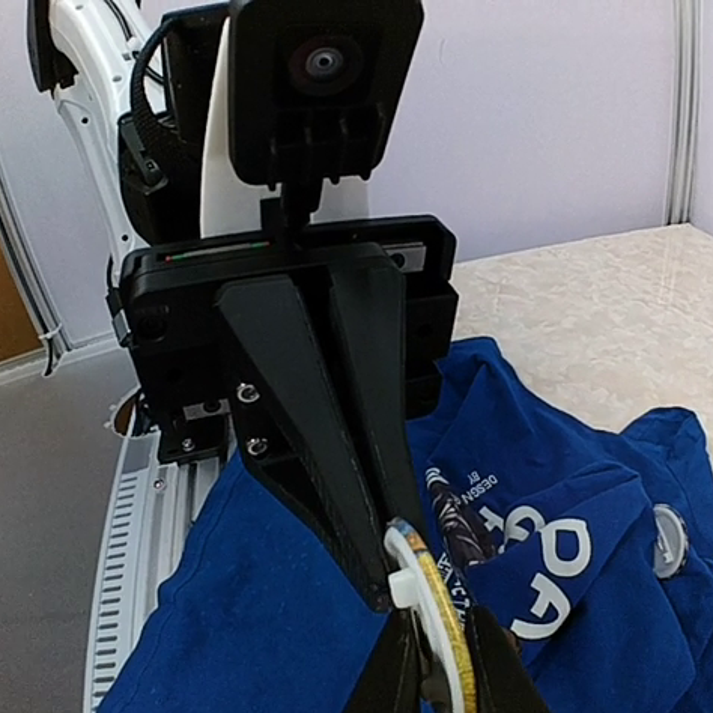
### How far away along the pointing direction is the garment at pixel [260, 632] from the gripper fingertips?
0.123 metres in the pointing direction.

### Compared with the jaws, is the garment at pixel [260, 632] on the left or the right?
Going by the photo, left.

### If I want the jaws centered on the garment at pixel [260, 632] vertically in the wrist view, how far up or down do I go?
Moving 0.187 metres down aligns it.

